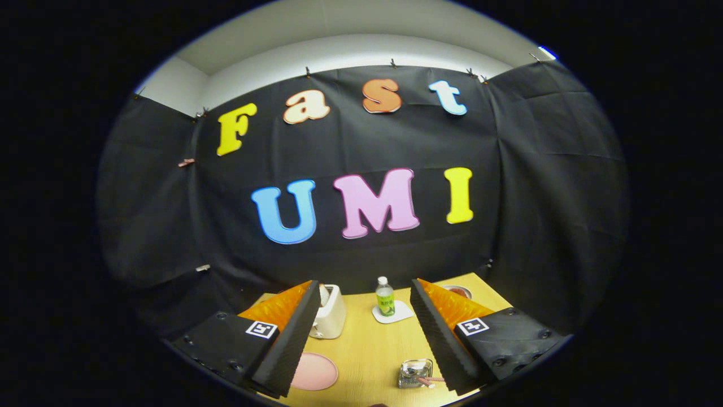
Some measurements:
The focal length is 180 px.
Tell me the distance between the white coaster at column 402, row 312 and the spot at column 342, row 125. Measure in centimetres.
98
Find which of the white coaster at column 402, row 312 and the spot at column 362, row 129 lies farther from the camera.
spot at column 362, row 129
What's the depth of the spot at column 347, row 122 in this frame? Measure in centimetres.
80
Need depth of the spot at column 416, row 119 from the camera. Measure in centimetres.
80
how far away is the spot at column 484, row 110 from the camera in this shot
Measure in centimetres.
77
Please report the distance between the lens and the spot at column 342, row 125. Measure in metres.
0.80
